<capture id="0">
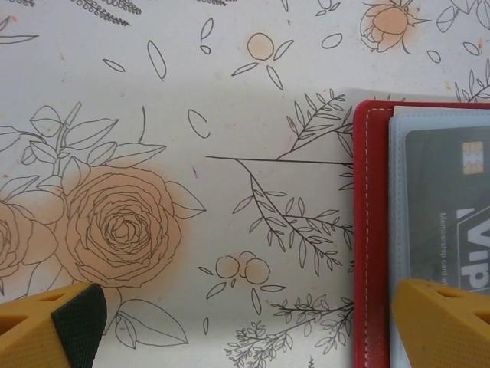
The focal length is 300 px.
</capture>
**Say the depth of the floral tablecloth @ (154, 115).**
I'd say 10.0 cm.

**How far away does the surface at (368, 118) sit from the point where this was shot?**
That's 9.6 cm.

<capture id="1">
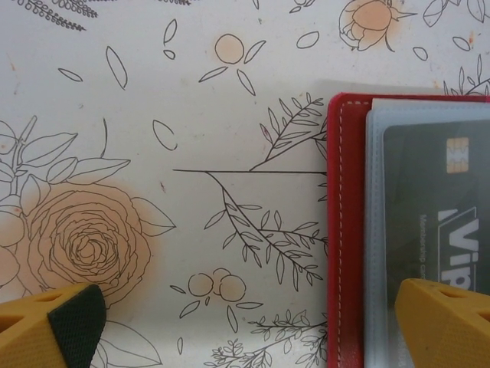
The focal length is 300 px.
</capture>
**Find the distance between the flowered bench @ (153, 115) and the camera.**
About 9.4 cm from the camera.

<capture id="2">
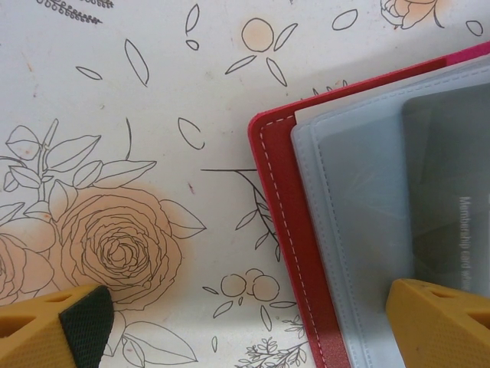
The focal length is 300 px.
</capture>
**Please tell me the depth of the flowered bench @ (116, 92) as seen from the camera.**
8.6 cm.

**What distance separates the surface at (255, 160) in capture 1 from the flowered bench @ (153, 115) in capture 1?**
It's about 3.5 cm.

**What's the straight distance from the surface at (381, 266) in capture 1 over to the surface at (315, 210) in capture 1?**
roughly 2.9 cm

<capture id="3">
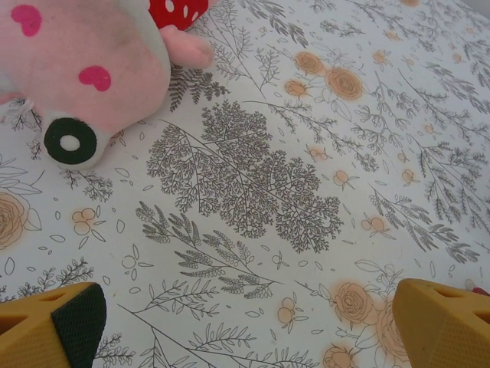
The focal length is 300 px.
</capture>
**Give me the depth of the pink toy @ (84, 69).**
Maybe 15.8 cm.

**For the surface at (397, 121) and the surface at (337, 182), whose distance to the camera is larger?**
The surface at (397, 121) is the farther one.

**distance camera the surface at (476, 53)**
I'd say 37.5 cm.

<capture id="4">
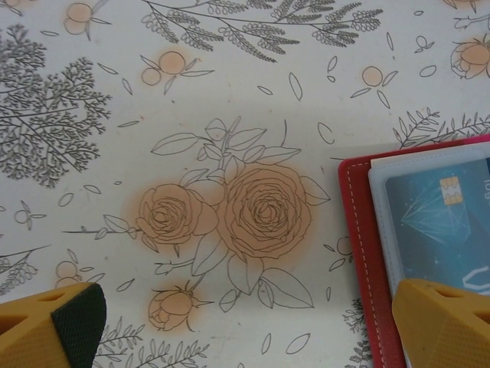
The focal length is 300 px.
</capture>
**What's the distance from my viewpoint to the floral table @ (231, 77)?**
Close to 13.4 cm.

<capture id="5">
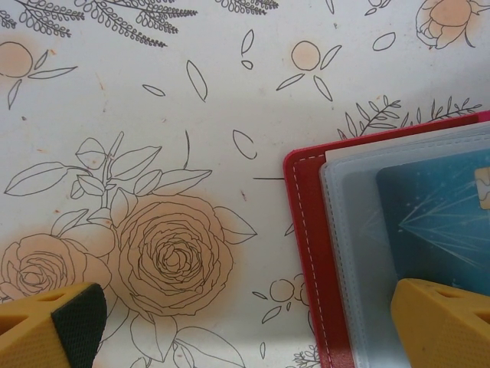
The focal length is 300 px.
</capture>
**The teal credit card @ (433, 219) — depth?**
Maybe 8.8 cm.

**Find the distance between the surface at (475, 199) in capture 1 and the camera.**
Close to 10.2 cm.

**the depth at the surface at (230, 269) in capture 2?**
Somewhere near 9.7 cm.

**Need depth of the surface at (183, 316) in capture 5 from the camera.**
I'd say 10.0 cm.

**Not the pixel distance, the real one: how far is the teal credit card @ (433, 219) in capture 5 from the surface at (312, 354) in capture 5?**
The distance is about 6.0 cm.

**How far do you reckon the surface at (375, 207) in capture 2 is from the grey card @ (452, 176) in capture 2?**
They're about 2.1 cm apart.

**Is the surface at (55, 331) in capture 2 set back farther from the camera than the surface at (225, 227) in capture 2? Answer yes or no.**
No.

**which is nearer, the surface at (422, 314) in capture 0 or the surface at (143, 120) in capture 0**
I'd say the surface at (422, 314) in capture 0.

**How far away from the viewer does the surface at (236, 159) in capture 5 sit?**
Roughly 9.6 cm.

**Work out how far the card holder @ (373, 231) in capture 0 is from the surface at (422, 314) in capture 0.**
Looks like 2.7 cm.

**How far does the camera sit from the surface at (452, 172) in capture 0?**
About 9.6 cm from the camera.

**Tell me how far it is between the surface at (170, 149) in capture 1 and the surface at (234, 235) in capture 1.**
Straight line: 3.4 cm.

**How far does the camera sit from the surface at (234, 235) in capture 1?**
Its depth is about 10.0 cm.

